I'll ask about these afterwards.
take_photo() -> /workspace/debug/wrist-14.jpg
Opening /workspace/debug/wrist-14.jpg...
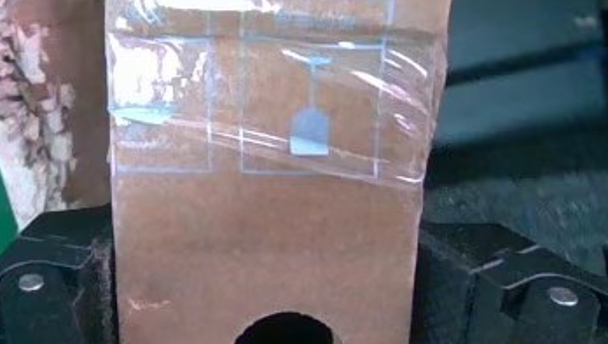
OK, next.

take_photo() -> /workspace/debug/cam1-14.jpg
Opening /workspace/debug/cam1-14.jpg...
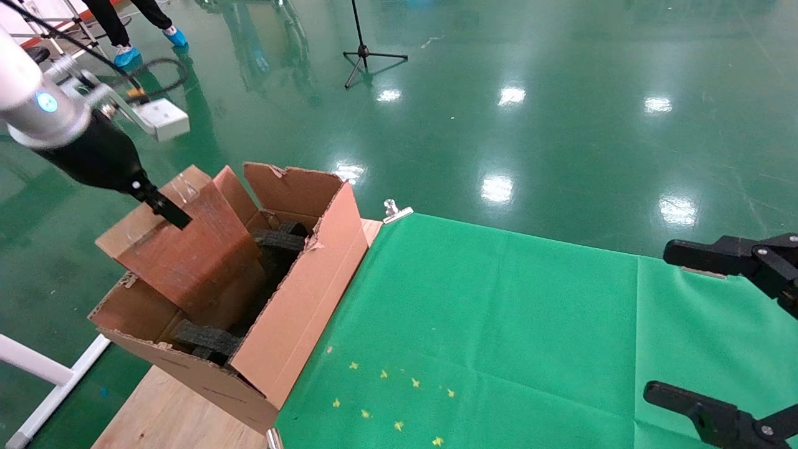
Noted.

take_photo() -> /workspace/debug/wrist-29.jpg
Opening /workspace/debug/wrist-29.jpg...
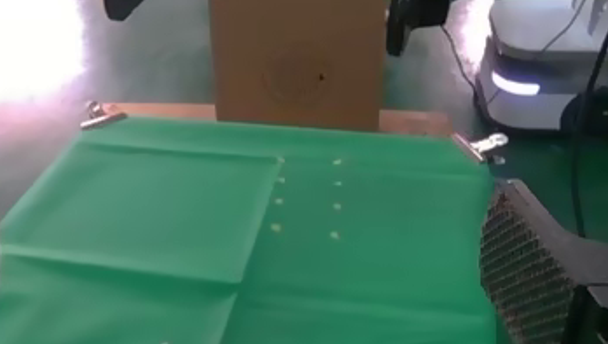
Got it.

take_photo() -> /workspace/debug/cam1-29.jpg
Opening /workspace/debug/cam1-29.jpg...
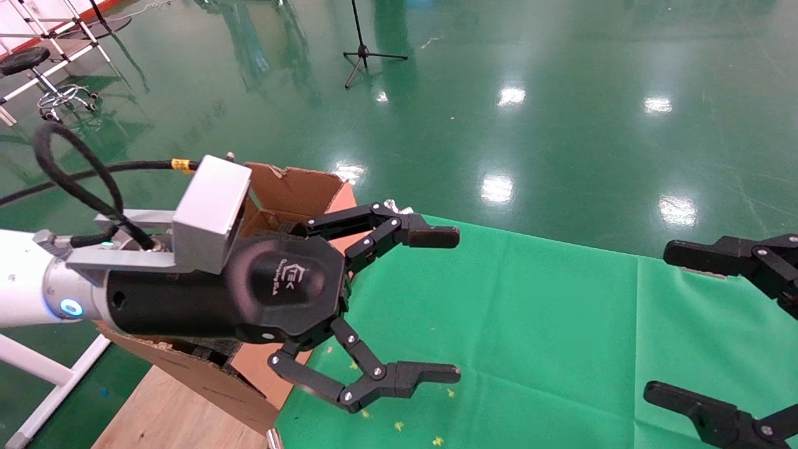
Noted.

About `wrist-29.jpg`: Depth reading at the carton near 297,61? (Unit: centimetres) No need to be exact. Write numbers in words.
one hundred eighty-four centimetres

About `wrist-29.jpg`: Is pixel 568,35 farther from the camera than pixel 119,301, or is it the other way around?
pixel 568,35

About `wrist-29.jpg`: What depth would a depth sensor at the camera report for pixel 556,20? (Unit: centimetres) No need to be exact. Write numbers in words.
two hundred fifty-one centimetres

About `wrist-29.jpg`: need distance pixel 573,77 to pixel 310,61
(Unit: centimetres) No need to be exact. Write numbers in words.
ninety-eight centimetres

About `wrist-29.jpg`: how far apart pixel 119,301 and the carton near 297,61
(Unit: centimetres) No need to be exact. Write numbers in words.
one hundred twelve centimetres

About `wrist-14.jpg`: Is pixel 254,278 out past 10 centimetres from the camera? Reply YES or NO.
YES

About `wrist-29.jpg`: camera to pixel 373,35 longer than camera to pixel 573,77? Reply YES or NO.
NO

